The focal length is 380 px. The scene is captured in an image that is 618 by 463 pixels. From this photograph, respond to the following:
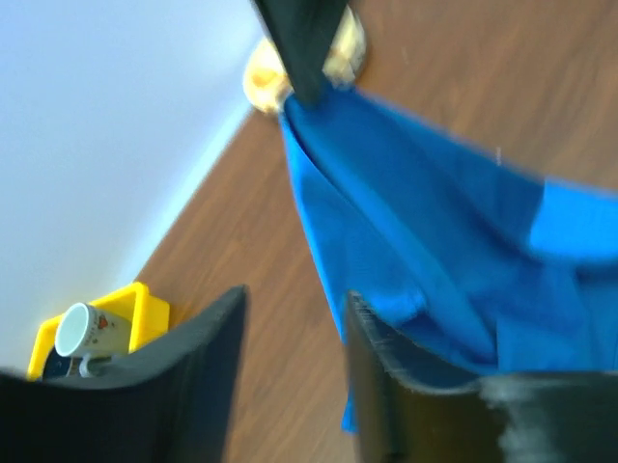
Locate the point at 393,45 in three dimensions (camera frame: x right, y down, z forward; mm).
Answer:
(111, -267, 529)

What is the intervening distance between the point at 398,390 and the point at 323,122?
0.658 ft

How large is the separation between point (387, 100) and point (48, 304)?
59.8 cm

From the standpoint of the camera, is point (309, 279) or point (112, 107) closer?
point (309, 279)

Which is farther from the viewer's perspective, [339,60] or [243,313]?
[339,60]

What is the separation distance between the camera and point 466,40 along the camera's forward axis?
46.6 cm

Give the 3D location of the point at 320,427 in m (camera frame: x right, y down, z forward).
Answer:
(0.005, 0.190, 0.367)

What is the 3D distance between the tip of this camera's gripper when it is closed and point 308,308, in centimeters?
28.6

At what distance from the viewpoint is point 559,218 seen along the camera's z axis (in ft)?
0.989

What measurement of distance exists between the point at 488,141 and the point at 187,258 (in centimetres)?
44.0

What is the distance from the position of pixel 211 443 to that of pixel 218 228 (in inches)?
19.04

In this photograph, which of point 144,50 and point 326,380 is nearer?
point 326,380

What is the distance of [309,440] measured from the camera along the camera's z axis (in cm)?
36.7

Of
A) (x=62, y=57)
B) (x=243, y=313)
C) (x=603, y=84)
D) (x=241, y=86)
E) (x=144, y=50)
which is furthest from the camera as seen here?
(x=241, y=86)

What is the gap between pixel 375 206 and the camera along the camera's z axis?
24.8 cm

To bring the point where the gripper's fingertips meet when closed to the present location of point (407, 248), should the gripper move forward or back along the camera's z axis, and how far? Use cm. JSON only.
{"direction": "forward", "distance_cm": 10.9}

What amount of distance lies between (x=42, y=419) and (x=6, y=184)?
59.2 centimetres

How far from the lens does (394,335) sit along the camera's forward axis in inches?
3.81

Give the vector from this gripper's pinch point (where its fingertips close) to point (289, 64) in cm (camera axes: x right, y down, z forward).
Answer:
(-0.7, -12.3, 6.9)

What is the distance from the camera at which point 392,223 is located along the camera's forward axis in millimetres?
252

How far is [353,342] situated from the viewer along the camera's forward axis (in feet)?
0.395

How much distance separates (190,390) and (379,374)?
41 mm

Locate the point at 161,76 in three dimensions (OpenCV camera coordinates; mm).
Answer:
(-231, -238, 562)

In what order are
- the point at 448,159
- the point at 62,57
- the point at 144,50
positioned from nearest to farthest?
the point at 448,159, the point at 62,57, the point at 144,50

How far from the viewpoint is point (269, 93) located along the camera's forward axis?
0.588 m

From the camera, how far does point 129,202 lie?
0.607 metres

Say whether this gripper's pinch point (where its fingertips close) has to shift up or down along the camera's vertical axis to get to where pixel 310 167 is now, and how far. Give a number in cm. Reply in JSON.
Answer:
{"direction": "up", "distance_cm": 6.7}
